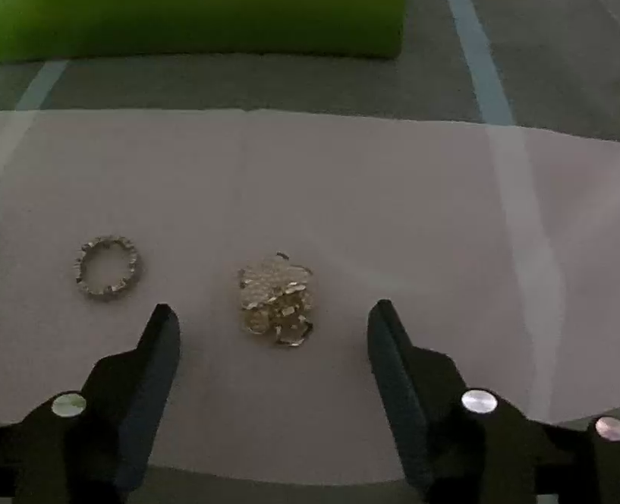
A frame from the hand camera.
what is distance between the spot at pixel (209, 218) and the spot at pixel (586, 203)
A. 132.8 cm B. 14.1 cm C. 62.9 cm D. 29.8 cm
B
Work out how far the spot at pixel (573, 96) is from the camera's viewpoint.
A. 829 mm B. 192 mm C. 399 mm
B
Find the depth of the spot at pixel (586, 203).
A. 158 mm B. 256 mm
A
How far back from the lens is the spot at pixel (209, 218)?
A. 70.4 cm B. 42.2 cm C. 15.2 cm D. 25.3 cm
C
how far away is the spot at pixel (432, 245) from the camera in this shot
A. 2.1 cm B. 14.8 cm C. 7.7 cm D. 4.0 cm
B
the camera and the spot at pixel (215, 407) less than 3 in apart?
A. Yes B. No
B
